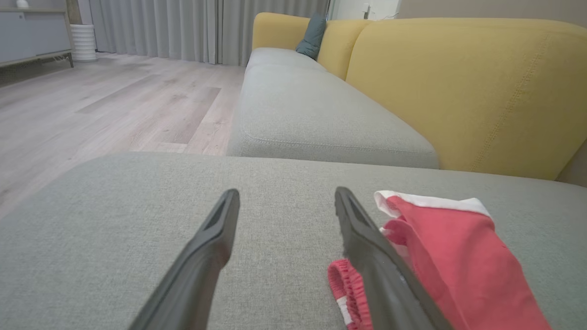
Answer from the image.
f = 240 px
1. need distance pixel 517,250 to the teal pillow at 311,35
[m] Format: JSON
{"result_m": 2.33}
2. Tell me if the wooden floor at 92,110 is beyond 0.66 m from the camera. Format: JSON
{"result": true}
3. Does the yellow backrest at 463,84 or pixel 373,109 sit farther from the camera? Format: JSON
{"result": "pixel 373,109"}
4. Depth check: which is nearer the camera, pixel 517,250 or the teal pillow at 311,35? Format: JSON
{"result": "pixel 517,250"}
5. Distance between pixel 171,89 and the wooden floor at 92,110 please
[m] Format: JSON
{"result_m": 0.67}
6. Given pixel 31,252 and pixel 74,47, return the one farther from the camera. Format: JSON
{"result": "pixel 74,47"}
